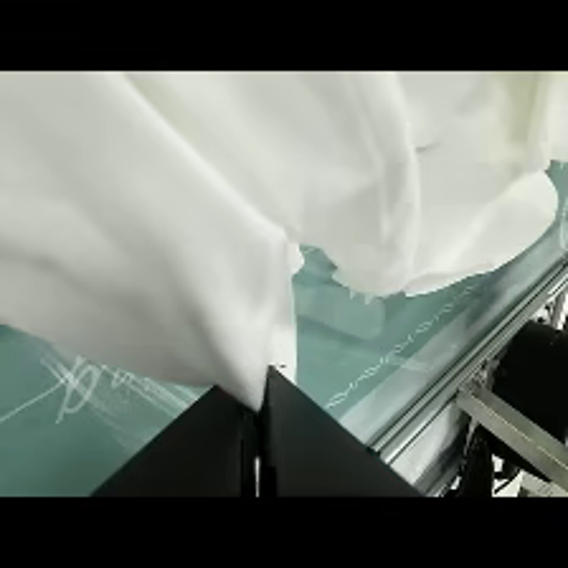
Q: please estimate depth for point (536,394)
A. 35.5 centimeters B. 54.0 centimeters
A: B.
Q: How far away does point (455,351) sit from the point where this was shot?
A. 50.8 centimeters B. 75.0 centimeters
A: A.
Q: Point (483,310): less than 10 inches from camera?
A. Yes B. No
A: B.
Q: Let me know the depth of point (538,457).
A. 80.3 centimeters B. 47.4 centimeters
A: B.
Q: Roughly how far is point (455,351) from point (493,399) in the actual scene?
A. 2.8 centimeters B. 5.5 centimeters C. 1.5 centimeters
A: B.
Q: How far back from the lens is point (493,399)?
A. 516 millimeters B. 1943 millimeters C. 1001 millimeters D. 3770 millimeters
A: A.
